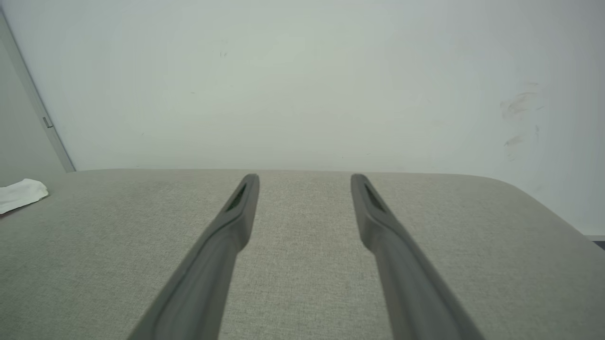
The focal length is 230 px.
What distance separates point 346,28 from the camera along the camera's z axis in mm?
528

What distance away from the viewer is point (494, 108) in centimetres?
55.8

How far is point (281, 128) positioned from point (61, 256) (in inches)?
19.53

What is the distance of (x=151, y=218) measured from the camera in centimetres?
35.0

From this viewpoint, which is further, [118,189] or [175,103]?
[175,103]

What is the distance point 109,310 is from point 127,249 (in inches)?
3.40

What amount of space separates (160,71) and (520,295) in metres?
0.831

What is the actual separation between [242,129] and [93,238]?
42.4cm

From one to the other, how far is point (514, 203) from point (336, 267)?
0.333 meters

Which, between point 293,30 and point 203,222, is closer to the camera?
point 203,222

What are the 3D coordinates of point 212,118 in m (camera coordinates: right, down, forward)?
(-0.255, -0.141, 0.660)

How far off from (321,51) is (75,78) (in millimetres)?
738

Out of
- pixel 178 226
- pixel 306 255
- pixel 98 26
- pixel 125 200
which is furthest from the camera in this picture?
pixel 98 26

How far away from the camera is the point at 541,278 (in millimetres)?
237

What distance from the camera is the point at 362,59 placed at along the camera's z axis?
0.549 metres

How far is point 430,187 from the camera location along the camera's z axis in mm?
414

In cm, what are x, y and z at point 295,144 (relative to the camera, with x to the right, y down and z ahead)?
(-1.8, -6.7, 65.5)

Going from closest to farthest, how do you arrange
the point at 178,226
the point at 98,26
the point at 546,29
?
the point at 178,226, the point at 546,29, the point at 98,26

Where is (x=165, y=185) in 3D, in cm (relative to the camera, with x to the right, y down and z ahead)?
(-26.9, 3.6, 45.3)

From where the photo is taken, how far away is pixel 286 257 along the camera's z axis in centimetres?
27.2

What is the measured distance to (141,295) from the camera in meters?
0.236

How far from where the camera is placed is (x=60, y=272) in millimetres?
263

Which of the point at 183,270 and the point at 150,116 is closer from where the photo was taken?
the point at 183,270
